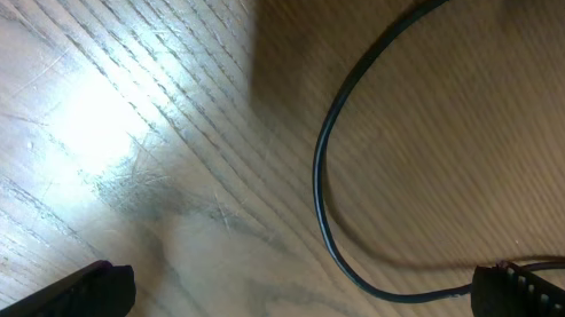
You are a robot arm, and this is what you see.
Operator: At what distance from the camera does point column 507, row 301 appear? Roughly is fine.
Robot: 8 cm
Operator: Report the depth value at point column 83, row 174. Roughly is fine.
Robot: 18 cm
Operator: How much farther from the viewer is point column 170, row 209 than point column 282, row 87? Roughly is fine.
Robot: 3 cm
